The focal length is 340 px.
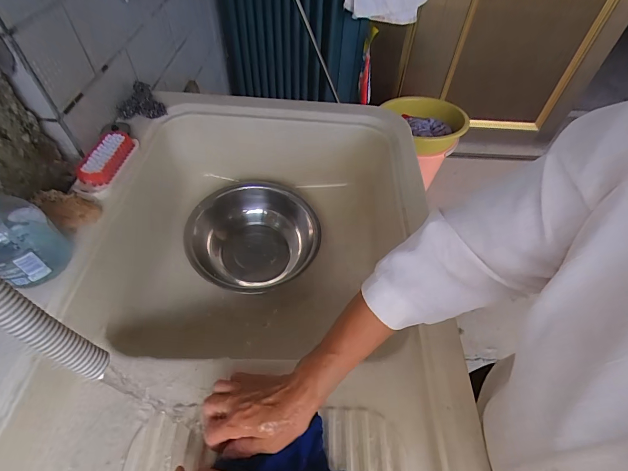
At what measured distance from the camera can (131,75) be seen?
69.4 cm

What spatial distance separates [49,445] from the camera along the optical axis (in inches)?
15.55

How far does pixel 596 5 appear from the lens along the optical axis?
1519 mm

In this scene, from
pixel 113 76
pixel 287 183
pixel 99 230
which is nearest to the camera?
pixel 99 230

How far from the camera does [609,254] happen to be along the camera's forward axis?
0.184m

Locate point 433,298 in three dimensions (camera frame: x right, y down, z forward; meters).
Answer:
(0.115, 0.060, 0.326)

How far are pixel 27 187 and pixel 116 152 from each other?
0.129 metres

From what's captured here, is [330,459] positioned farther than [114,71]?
No

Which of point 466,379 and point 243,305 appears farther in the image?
point 243,305

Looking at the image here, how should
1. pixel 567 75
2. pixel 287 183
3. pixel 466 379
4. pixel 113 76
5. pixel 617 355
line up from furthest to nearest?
pixel 567 75 > pixel 287 183 > pixel 113 76 > pixel 466 379 > pixel 617 355

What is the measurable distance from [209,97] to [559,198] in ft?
2.237

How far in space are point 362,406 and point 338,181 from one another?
504 mm

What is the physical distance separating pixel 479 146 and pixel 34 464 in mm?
1937

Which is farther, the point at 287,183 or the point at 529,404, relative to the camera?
the point at 287,183

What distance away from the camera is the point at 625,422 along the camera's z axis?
0.566 feet

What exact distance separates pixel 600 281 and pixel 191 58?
1107 millimetres

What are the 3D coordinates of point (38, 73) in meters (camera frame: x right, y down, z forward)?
(-0.394, -0.231, 0.486)

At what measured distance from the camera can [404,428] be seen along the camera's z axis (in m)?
0.379

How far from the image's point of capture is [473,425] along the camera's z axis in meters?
0.366

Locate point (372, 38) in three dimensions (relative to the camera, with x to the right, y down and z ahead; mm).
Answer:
(218, -729, 1260)

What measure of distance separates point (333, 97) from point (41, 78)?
1169 mm

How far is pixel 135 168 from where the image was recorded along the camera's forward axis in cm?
61.0

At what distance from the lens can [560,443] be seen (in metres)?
0.201
